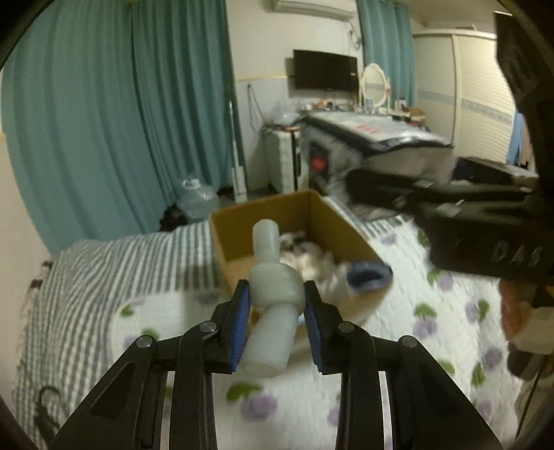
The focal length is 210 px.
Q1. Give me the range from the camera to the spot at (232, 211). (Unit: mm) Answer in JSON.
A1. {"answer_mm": 331}

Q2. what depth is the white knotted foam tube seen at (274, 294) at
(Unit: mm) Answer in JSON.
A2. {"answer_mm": 101}

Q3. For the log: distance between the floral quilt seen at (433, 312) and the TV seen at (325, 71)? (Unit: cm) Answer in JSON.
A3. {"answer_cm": 216.9}

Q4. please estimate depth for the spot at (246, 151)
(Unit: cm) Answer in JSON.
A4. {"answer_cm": 196.9}

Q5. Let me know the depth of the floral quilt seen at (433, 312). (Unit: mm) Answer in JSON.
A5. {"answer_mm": 264}

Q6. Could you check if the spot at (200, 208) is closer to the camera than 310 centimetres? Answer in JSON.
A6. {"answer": true}

